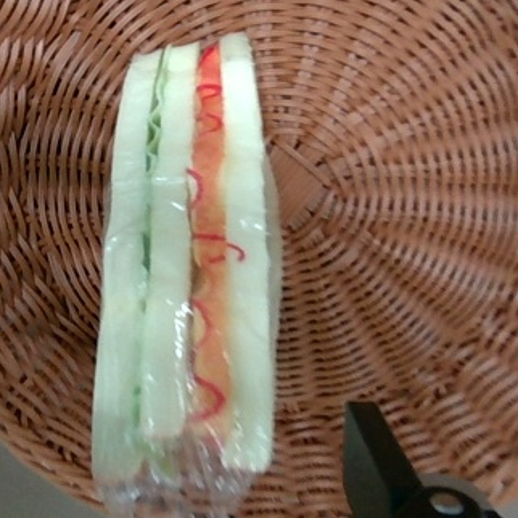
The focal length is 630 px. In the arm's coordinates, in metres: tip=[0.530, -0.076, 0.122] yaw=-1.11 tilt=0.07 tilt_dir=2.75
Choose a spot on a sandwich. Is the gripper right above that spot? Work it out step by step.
Sandwich: pixel (189, 283)
Going straight down, the gripper lands at: (166, 406)
Offset right in the image: about 0.005 m
Offset up in the image: about 0.028 m
Image right, in the arm's axes = (cos(yaw), sin(yaw)) = (cos(-1.11), sin(-1.11)) = (0.445, -0.896)
Image up, in the arm's axes = (-sin(yaw), cos(yaw)) = (0.896, 0.445)
Move = offset right * image right + offset up * image up = 0.005 * (0.445, -0.896) + 0.028 * (0.896, 0.445) = (0.027, 0.008) m
Target = tip + move = (0.530, -0.076) + (0.027, 0.008) = (0.557, -0.068) m
Distance to move = sqrt(0.027^2 + 0.008^2) = 0.028 m
Lined up (within 0.02 m)? 0.028 >= 0.02, so no
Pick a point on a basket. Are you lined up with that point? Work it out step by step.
Basket: pixel (465, 58)
Going straight down, the gripper lands at: (166, 406)
Offset right in the image: about 0.108 m
Offset up in the image: about 0.092 m
Image right, in the arm's axes = (cos(yaw), sin(yaw)) = (cos(-1.11), sin(-1.11)) = (0.445, -0.896)
Image up, in the arm's axes = (-sin(yaw), cos(yaw)) = (0.896, 0.445)
Move = offset right * image right + offset up * image up = 0.108 * (0.445, -0.896) + 0.092 * (0.896, 0.445) = (0.130, -0.056) m
Target = tip + move = (0.530, -0.076) + (0.130, -0.056) = (0.660, -0.132) m
Distance to move = sqrt(0.130^2 + (-0.056)^2) = 0.142 m
Lined up (within 0.02 m)? 0.142 >= 0.02, so no
